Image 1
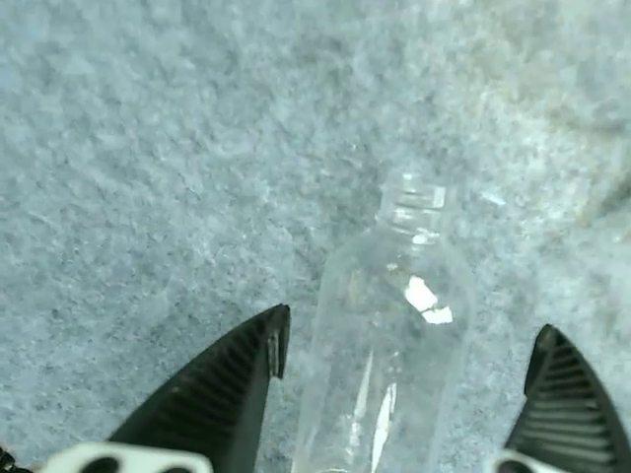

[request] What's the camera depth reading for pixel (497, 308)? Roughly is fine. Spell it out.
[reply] Fourteen centimetres
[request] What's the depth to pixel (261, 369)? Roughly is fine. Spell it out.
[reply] Ten centimetres
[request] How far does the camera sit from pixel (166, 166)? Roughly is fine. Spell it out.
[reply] Thirteen centimetres
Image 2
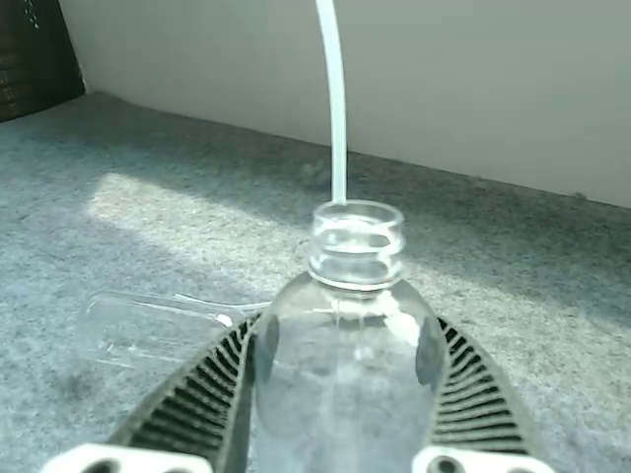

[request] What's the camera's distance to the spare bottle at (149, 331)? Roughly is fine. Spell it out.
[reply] Twenty-nine centimetres
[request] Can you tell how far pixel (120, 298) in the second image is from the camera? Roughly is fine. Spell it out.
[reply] Thirty-one centimetres
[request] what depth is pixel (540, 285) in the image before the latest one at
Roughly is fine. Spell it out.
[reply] Fourteen centimetres
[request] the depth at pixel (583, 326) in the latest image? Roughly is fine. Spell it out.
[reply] Twenty-nine centimetres
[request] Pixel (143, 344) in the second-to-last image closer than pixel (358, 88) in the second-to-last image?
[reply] Nope
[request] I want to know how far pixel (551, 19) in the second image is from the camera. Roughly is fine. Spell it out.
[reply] Thirty-six centimetres
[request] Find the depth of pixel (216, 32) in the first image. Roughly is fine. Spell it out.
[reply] Twelve centimetres
